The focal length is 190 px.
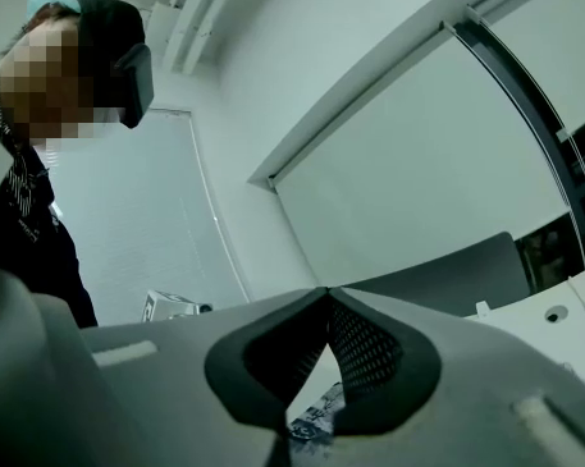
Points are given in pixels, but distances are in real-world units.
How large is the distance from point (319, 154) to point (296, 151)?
0.176 m

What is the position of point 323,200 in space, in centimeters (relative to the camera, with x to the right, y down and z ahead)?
(15.9, -17.3, 99.9)

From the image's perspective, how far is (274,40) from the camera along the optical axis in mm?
767

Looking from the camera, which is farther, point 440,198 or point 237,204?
point 237,204

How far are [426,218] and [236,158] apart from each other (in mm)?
1172

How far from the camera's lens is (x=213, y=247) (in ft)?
3.348

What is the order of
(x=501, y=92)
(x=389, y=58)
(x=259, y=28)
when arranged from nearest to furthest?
(x=501, y=92), (x=389, y=58), (x=259, y=28)

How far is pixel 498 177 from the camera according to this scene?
1.343ft

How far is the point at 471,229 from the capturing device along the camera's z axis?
0.529m

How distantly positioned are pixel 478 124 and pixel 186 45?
6.212ft

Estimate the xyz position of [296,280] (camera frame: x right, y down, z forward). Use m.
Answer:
(0.019, 0.287, 1.192)

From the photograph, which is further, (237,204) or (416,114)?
(237,204)

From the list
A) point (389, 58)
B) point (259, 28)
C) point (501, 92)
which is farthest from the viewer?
point (259, 28)

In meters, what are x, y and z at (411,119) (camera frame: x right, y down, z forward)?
(0.452, -0.431, 0.566)

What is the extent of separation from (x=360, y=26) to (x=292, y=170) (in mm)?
816

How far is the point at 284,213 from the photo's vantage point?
1.312 m

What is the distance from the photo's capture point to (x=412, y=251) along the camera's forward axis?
0.726 meters

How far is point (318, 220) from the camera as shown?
3.499ft

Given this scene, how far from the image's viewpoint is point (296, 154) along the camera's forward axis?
1062 mm

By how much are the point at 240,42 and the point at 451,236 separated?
178.3 centimetres

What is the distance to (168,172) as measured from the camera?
97.9 cm

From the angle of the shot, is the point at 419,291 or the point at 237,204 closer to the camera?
the point at 419,291

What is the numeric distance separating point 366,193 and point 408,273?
0.392m
